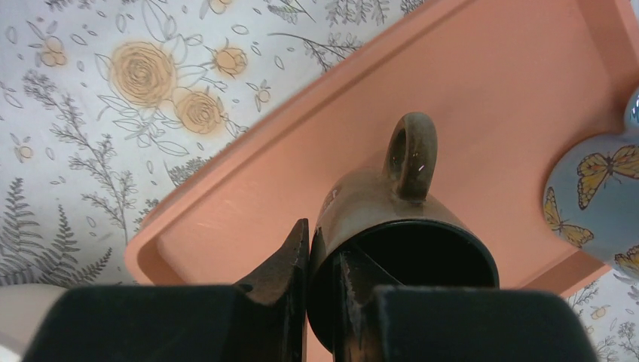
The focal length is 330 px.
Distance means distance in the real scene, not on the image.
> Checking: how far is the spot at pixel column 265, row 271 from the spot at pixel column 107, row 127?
~18.8cm.
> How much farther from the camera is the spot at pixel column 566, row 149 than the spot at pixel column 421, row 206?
~12.0cm.
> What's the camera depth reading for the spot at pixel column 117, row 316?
~3.2cm.
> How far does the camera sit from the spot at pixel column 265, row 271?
~8.5cm.
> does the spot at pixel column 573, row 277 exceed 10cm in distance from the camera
Yes.
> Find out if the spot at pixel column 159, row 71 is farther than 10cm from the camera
Yes.
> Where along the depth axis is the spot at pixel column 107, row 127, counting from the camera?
~21.1cm.
